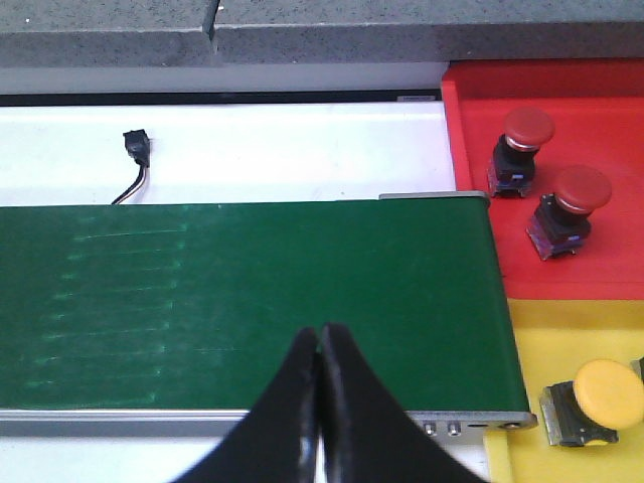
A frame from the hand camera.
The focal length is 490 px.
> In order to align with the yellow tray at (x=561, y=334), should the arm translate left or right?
Right
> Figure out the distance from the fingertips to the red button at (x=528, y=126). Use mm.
324 mm
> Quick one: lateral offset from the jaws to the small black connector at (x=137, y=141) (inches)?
7.1 in left
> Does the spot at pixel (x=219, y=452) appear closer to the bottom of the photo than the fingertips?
Yes
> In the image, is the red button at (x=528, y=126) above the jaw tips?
Yes
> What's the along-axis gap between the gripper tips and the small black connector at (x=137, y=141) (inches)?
14.9 in
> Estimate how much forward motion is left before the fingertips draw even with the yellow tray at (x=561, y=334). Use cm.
22.0 cm
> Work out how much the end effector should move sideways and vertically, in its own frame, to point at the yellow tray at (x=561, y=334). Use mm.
174 mm right, then 129 mm down
